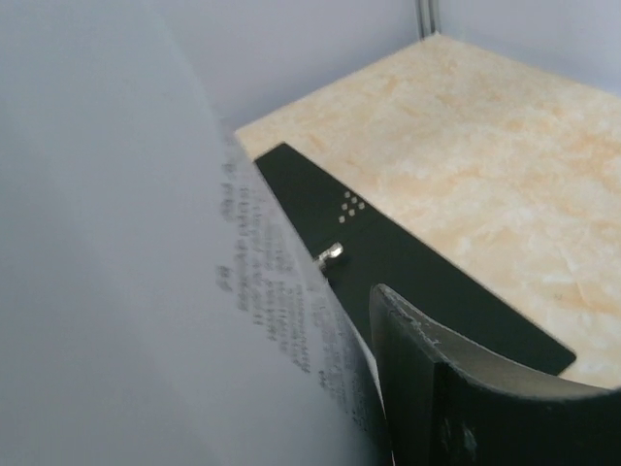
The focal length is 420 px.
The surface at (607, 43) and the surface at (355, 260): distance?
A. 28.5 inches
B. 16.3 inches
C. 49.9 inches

B.

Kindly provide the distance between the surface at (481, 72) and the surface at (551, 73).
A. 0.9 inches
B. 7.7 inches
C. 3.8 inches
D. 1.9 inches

C.

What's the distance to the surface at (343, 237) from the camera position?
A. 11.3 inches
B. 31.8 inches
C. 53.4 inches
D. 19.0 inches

D.

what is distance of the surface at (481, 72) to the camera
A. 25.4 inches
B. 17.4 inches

A.

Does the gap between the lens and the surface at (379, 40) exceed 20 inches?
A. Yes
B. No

A.

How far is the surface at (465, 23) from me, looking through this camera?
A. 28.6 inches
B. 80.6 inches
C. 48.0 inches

A.

